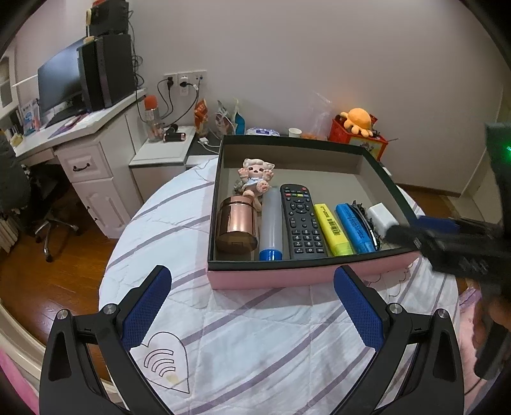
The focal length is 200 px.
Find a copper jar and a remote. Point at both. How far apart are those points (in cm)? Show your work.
Copper jar: at (236, 223), depth ≈ 20.1 cm
Remote: at (302, 223), depth ≈ 24.2 cm
Offset in the image plane ≈ 7.9 cm
Depth offset = 24.2 - 20.1 = 4.1 cm
Distance = √(offset in the image plane² + depth offset²) = √(7.9² + 4.1²) = 8.9 cm
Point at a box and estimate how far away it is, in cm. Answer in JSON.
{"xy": [275, 276], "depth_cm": 17.9}
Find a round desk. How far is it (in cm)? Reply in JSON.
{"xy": [255, 335], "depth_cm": 16.4}
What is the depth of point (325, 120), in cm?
100.2
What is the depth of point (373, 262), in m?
0.183
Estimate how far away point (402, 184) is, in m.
1.488
